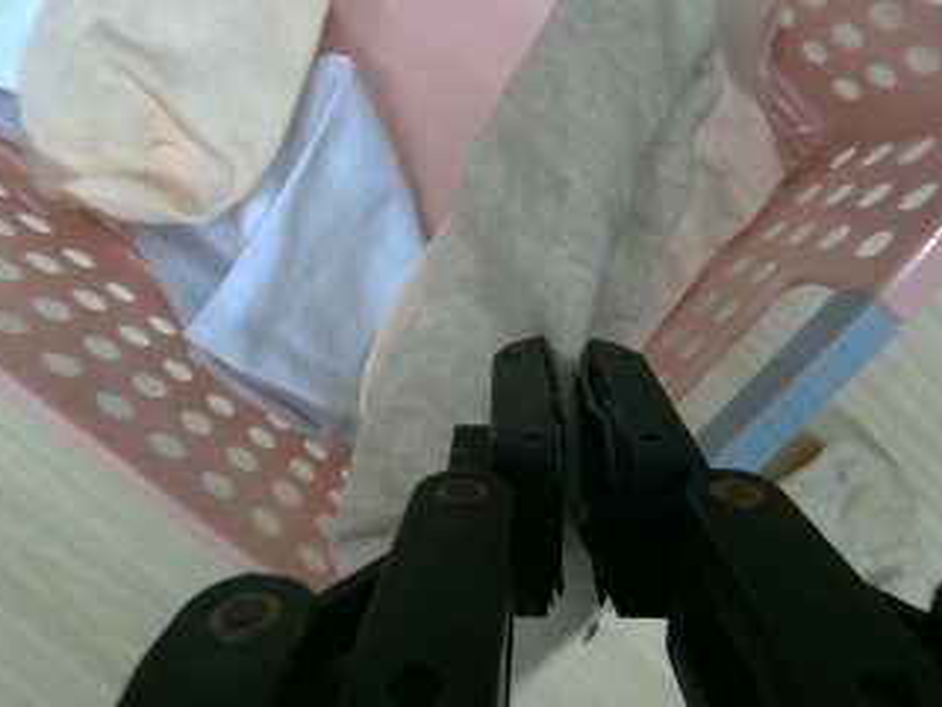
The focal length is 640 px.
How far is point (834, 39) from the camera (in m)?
0.180
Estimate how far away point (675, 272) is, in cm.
21.7
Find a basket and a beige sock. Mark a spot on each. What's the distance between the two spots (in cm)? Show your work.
Basket: at (931, 89), depth ≈ 16.6 cm
Beige sock: at (160, 81), depth ≈ 17.6 cm
Offset across the image ≈ 20.7 cm
Depth offset = 17.6 − 16.6 = 1.0 cm
Distance = √(offset across the image² + depth offset²) = √(20.7² + 1.0²) = 20.7 cm
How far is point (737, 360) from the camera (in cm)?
18.8
